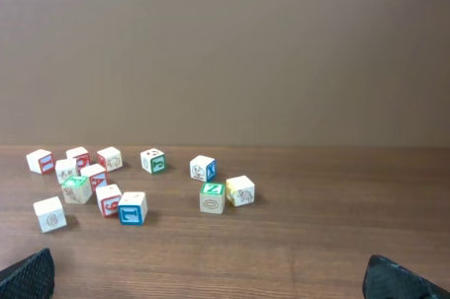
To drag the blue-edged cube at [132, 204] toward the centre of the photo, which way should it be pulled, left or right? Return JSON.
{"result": "right"}

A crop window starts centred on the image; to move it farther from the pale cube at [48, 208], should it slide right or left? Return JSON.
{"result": "right"}

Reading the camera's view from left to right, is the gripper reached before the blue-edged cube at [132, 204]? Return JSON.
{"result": "no"}

